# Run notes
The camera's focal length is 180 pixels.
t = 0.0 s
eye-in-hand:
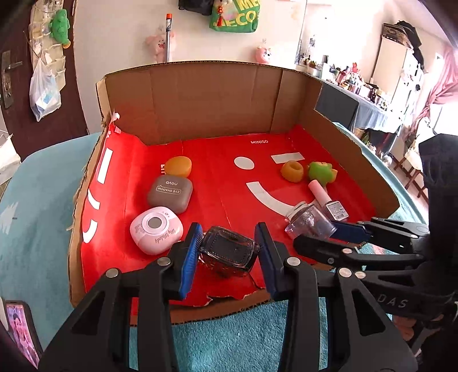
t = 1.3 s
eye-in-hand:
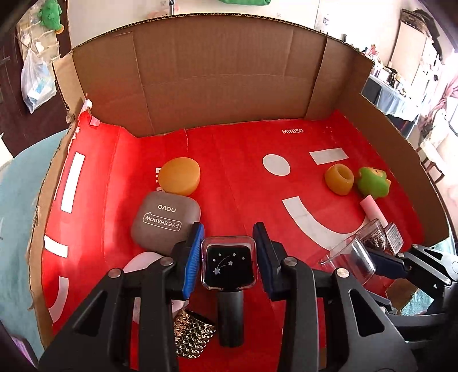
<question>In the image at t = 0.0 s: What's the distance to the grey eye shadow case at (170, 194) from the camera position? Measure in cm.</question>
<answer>19.1 centimeters</answer>
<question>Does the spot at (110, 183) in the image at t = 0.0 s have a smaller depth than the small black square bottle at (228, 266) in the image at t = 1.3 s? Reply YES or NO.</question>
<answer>NO</answer>
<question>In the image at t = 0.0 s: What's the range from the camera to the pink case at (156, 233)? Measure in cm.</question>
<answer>14.9 centimeters</answer>
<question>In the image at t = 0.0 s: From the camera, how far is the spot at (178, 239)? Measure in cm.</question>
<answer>16.1 centimeters</answer>
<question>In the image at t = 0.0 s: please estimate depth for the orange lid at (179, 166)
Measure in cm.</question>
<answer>22.6 centimeters</answer>
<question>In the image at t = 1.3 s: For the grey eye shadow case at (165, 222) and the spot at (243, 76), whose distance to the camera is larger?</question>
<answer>the spot at (243, 76)</answer>
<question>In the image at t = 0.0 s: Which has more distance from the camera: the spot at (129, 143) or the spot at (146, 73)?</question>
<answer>the spot at (129, 143)</answer>
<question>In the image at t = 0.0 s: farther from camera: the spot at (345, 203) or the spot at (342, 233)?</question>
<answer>the spot at (345, 203)</answer>
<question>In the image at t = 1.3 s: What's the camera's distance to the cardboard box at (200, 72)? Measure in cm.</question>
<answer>15.5 centimeters</answer>
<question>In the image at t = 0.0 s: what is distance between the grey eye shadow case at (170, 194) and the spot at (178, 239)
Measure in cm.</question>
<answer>5.4 centimeters</answer>
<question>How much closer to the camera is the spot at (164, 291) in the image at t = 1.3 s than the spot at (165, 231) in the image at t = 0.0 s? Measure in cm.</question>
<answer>9.2 centimeters</answer>
